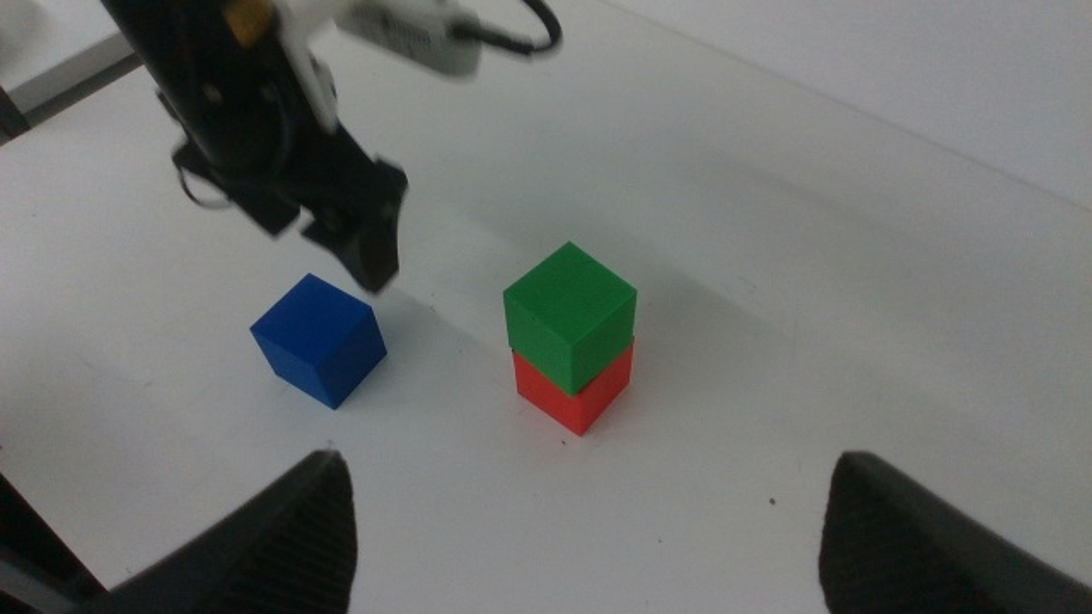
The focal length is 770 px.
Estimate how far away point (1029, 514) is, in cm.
42.6
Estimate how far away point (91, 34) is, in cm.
70.4
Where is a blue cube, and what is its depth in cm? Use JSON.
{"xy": [316, 331], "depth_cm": 44.3}
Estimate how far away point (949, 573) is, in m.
0.08
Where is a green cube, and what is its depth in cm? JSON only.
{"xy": [570, 301], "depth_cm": 38.9}
